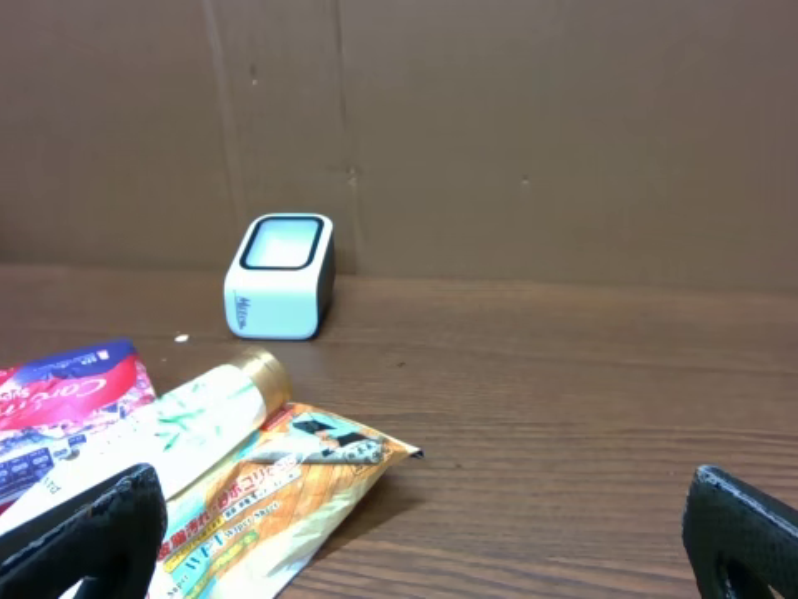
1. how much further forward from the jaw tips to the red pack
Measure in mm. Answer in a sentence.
Depth-wise, along the approach, the red pack lies in front of the fingers by 183 mm.
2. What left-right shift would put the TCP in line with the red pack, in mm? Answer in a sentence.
Seen from the wrist camera, the red pack is offset from the fingertips by 248 mm to the left.
